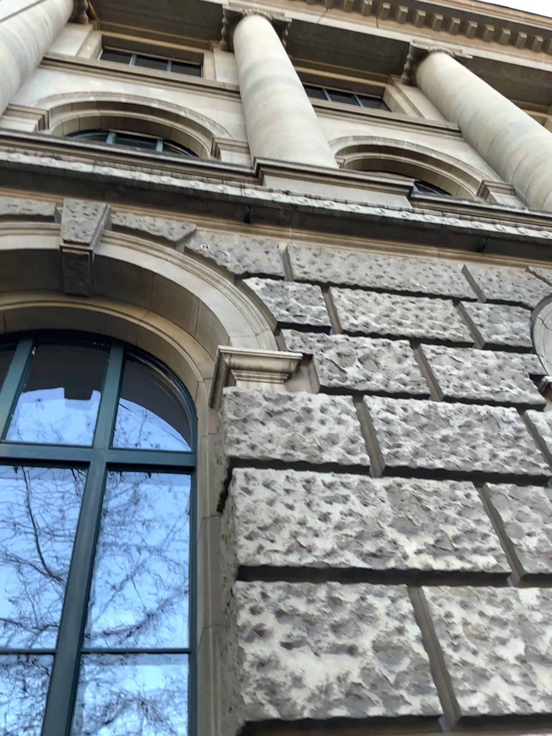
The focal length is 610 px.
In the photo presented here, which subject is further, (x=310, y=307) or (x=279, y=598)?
(x=310, y=307)

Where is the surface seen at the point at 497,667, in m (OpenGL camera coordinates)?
(0.75, -1.03, -2.05)

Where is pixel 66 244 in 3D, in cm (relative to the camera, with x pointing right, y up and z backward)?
(-127, 71, -372)

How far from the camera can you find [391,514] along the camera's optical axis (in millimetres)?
2463

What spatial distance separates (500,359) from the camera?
3.49 m

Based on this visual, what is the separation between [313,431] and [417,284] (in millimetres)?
1699

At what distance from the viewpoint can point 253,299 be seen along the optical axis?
11.6 ft

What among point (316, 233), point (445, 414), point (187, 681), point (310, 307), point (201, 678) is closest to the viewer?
point (201, 678)

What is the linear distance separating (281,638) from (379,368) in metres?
1.62

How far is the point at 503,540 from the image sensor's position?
2484 mm

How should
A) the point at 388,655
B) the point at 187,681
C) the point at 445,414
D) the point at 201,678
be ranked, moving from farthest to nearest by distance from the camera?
the point at 445,414 → the point at 187,681 → the point at 201,678 → the point at 388,655

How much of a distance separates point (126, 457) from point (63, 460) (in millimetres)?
319

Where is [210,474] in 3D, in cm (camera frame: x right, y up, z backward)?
(-31, -53, -288)

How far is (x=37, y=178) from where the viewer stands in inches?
161

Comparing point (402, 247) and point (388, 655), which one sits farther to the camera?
point (402, 247)

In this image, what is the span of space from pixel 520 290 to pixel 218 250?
6.80ft

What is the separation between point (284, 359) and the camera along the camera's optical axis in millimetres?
3139

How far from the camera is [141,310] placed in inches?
149

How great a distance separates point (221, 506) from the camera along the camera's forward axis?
8.01ft

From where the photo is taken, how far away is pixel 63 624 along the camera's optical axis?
99.7 inches

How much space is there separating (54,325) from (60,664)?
1.99 metres

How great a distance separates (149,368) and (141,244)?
2.87 feet

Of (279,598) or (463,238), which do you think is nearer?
(279,598)
